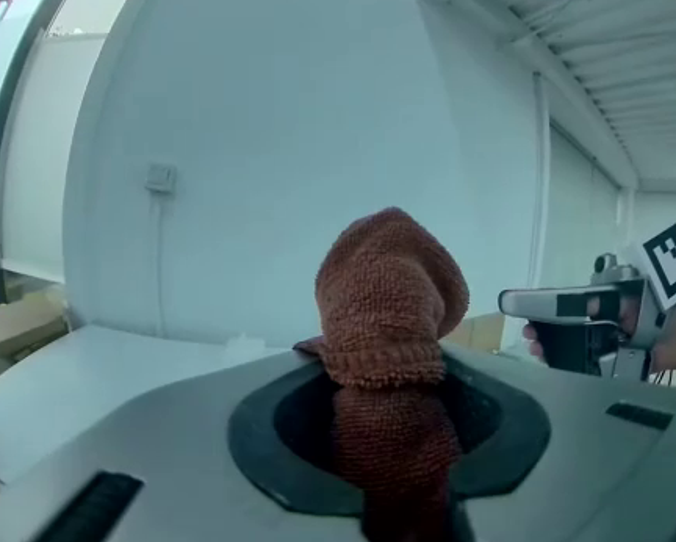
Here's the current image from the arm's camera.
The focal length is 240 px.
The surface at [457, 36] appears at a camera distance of 72.7 cm.
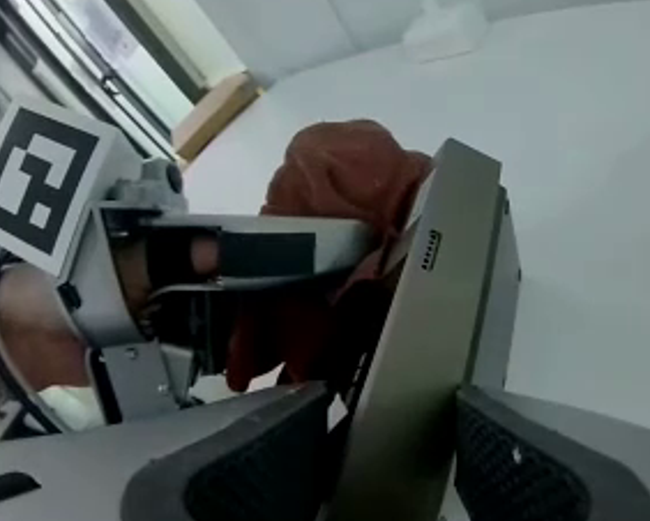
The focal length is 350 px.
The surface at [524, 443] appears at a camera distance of 6.7 cm.
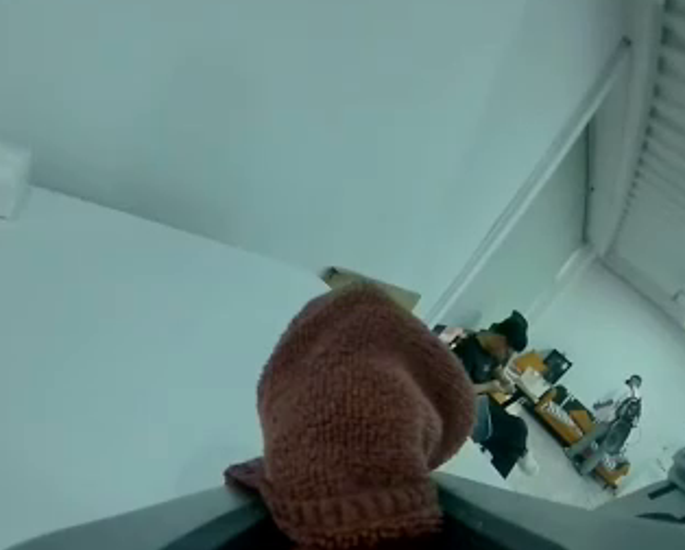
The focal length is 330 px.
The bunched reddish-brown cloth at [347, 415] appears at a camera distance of 7.1 cm.
